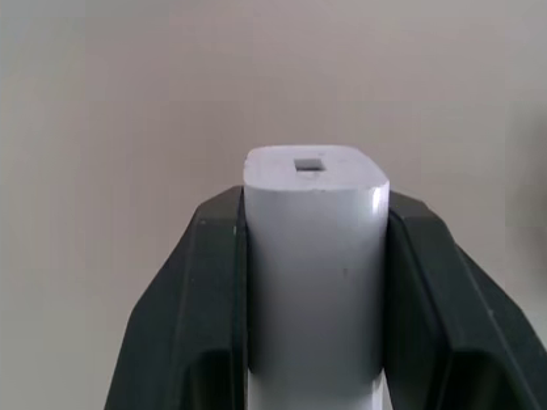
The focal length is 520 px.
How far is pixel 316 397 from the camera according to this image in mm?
80

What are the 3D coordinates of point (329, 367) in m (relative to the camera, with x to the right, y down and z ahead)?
(0.008, 0.024, 0.079)

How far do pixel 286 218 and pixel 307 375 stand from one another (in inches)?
0.97

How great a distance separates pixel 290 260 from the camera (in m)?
0.075

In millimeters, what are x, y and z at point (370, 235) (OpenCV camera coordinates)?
(14, 4, 75)

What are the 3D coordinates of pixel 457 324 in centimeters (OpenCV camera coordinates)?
(2.2, 1.4, 6.3)

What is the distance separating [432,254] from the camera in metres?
0.071

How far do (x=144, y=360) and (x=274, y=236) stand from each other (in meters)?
0.025

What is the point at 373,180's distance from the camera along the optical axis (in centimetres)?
7.7

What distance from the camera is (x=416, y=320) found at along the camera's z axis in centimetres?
6.7

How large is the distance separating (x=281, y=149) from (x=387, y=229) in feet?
0.085

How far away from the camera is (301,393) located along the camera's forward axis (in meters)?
0.080

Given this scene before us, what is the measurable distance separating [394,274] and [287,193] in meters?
0.020

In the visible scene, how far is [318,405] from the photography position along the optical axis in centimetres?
8.0

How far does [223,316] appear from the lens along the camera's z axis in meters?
0.062

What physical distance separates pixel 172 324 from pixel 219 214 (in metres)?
0.022

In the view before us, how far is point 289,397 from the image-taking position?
0.080 m

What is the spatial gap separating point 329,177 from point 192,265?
0.97 inches
